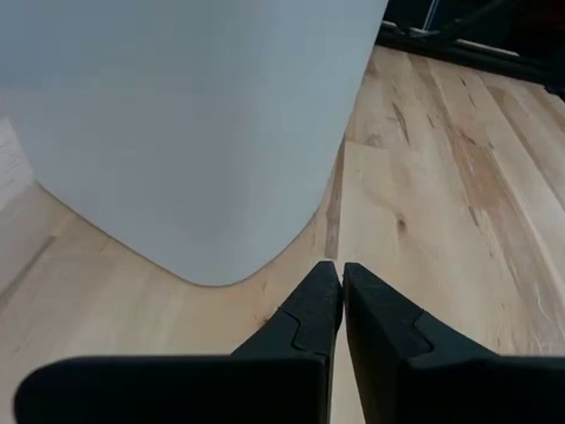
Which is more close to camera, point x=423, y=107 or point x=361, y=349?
It looks like point x=361, y=349 is nearer.

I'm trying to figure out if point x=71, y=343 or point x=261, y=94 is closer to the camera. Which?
Point x=261, y=94, I think.

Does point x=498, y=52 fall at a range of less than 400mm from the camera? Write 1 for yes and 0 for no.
0

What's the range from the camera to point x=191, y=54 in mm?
125mm.

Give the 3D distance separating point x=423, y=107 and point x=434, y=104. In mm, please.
Looks like 24mm.

